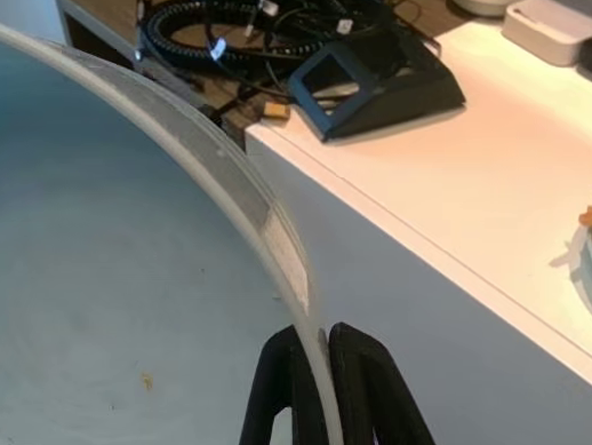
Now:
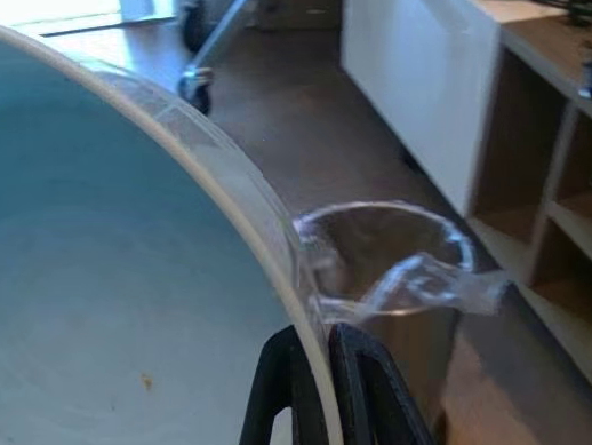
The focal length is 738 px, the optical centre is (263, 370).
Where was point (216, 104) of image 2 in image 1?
out of view
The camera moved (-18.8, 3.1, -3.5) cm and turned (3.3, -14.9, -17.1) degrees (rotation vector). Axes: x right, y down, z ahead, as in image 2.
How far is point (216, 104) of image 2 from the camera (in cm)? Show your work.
In image 1: out of view, so can't triangulate
Estimated depth ~ 174.1 cm
